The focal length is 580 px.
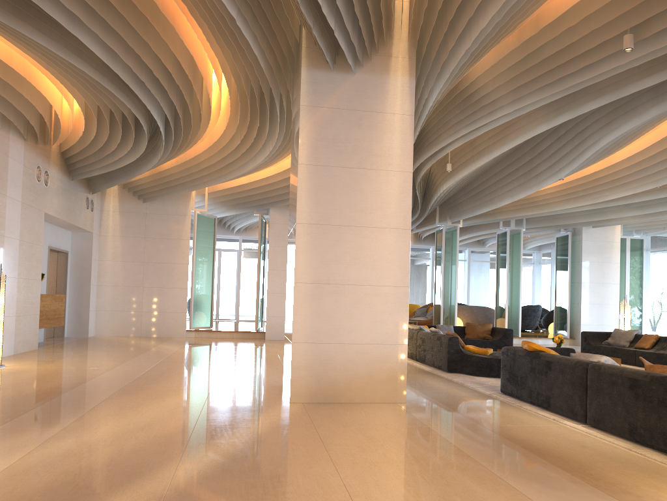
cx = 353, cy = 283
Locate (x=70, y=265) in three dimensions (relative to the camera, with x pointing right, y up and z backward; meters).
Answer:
(-7.03, 0.46, -14.33)

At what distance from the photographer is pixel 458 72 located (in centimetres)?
655

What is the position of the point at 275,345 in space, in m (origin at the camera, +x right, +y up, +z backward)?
(-1.85, -1.45, -13.63)

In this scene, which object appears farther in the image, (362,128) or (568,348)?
(568,348)

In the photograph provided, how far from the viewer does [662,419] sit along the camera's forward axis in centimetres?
427

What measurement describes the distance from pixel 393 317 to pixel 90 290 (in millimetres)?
10784

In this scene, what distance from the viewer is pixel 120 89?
7129 mm

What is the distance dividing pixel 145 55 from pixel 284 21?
1706 millimetres

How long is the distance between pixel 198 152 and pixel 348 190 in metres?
6.37

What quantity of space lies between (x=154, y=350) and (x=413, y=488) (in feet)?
29.8

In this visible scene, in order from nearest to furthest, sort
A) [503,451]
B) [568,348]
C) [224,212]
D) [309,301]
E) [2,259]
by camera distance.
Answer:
[503,451], [309,301], [568,348], [2,259], [224,212]

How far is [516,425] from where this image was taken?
5246 millimetres

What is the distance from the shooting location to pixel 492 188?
44.0 ft

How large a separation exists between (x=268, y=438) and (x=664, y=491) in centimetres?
270

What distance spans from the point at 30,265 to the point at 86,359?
2.33 metres

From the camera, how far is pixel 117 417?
16.4ft

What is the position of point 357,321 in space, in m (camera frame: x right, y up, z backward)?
(0.05, -0.40, -6.15)

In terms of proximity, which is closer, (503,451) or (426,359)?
(503,451)

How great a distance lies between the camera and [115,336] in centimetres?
1474

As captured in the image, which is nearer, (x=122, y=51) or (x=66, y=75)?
(x=122, y=51)

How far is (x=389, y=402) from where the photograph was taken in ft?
20.3

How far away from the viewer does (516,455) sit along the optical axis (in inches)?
164

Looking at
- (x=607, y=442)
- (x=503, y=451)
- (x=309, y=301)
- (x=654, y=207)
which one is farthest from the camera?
(x=654, y=207)
